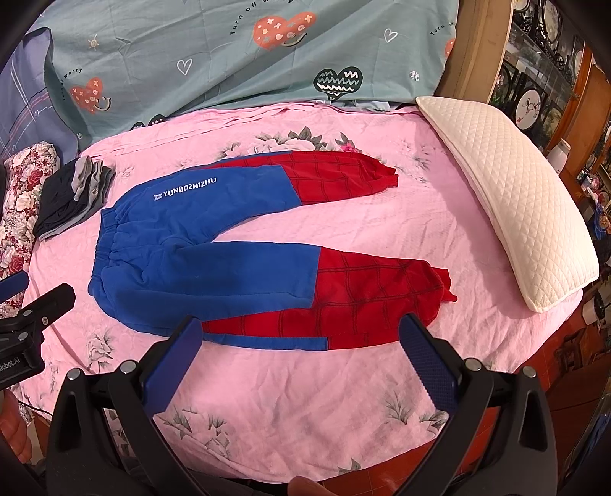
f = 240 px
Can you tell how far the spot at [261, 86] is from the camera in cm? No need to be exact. 51 cm, roughly.
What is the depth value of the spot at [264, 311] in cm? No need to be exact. Around 29 cm.
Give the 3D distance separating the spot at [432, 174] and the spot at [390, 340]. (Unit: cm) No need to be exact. They're about 44 cm apart.
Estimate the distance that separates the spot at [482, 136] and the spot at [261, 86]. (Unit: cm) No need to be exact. roughly 60 cm
